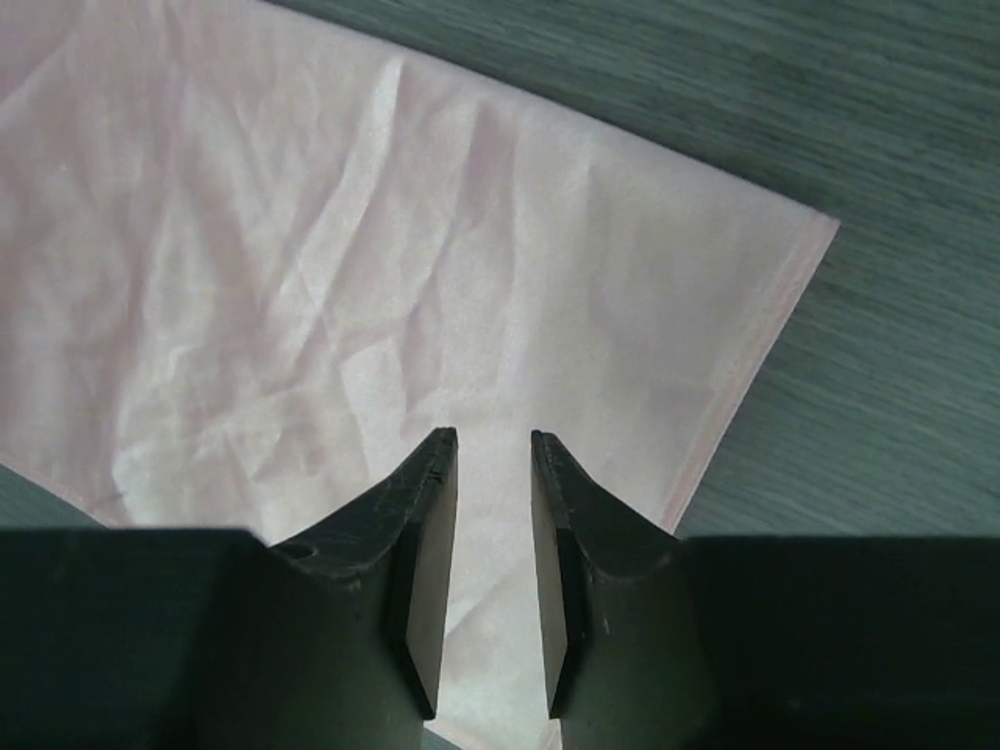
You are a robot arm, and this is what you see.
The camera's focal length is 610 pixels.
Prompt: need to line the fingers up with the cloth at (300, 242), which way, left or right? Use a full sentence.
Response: From the hand's current position, the cloth at (300, 242) is to the left.

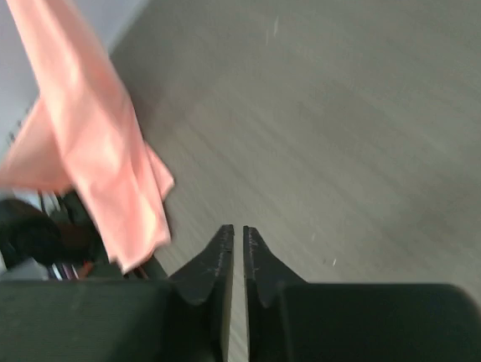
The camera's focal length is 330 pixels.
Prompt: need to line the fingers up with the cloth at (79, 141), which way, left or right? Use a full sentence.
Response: From the hand's current position, the cloth at (79, 141) is to the left.

